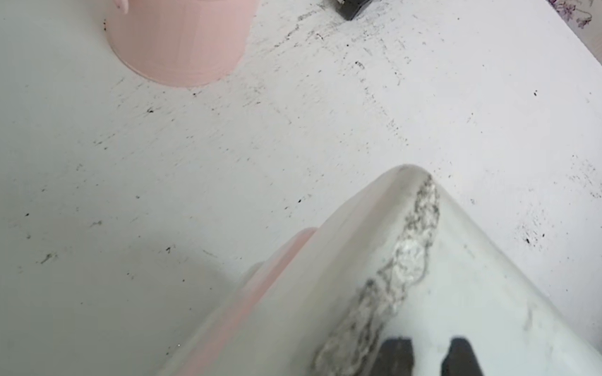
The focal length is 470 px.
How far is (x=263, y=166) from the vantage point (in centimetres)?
36.3

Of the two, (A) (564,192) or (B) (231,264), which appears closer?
(B) (231,264)

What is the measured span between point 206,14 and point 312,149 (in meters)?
0.13

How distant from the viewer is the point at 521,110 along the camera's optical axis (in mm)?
454

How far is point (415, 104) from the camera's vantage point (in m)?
0.42

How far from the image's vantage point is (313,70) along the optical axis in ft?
1.31

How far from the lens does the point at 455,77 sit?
44.2 cm

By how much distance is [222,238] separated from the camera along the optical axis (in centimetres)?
34.2

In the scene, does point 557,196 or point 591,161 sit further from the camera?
point 591,161

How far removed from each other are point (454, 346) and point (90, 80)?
1.040ft

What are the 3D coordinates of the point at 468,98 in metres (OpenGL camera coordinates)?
(0.162, 0.080, -0.438)

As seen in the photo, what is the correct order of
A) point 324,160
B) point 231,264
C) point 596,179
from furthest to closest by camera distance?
point 596,179
point 324,160
point 231,264

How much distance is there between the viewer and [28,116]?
0.33 m

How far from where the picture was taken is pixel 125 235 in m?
0.33

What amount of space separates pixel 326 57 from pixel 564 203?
0.884ft

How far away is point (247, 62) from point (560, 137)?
0.33m

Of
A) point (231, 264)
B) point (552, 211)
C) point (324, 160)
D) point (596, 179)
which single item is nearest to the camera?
point (231, 264)

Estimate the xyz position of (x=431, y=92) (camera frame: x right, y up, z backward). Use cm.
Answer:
(12.1, 8.3, -42.7)

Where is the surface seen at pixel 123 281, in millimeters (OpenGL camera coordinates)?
(-95, -46, -322)

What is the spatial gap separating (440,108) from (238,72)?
179 mm

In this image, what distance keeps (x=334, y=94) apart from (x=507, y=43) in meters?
0.23

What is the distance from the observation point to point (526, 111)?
457 mm

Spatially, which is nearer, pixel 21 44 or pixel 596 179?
pixel 21 44
